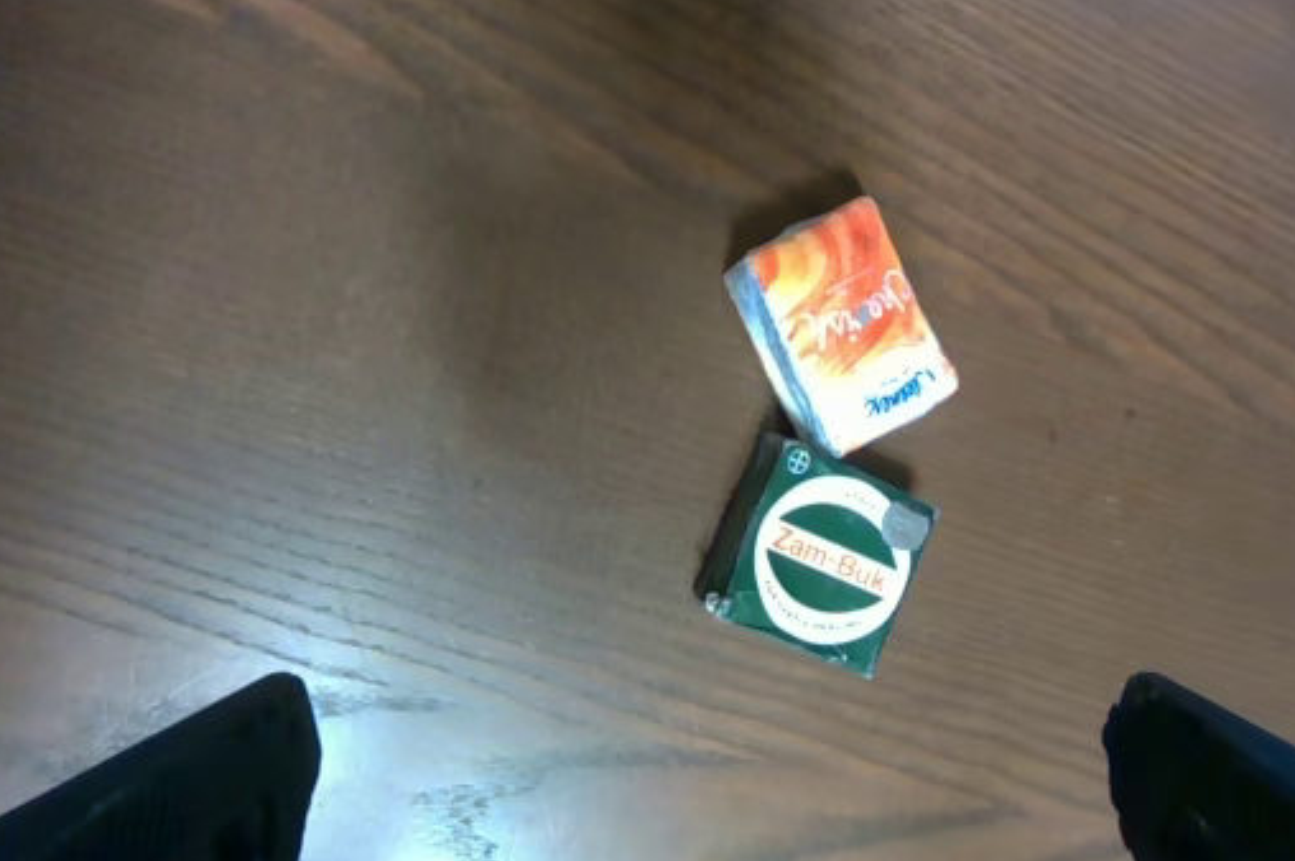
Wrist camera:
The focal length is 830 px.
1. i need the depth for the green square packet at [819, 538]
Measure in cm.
The range from the camera to the green square packet at [819, 538] is 26.9 cm.
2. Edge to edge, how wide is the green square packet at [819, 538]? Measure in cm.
To grasp the green square packet at [819, 538], the gripper must open about 6.6 cm.
